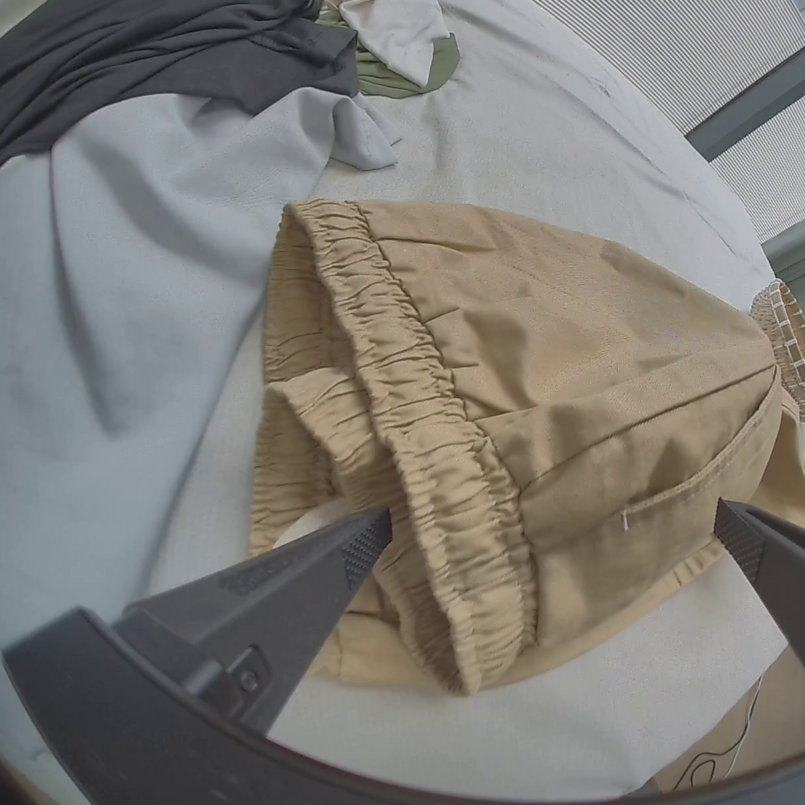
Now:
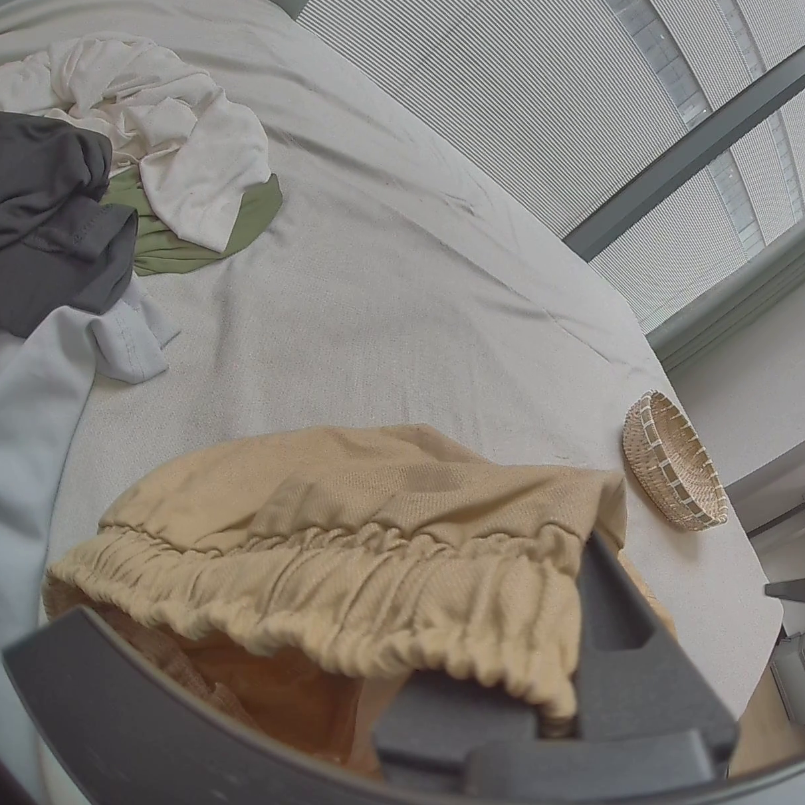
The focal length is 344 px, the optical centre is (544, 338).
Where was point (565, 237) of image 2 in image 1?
[686, 134]
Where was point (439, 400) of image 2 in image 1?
[612, 237]
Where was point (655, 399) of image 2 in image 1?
[781, 288]
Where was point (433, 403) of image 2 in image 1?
[609, 238]
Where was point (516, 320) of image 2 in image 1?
[659, 193]
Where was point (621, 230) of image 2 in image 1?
[744, 133]
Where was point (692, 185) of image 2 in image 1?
out of view
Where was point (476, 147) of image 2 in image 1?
[596, 38]
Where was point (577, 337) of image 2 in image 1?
[707, 223]
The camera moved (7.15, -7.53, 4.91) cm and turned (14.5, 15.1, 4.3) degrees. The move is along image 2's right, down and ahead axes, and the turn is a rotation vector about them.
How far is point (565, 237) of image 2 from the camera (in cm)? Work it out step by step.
Match in image 1: (686, 134)
Lens distortion: too large to triangulate
Depth by eye ≈ 151.5 cm
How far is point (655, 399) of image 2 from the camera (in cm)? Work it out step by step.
Match in image 1: (781, 288)
Lens distortion: too large to triangulate
Depth by eye ≈ 66.4 cm
